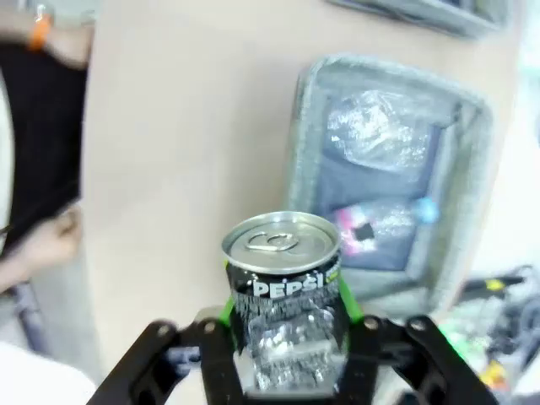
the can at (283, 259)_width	4.5cm
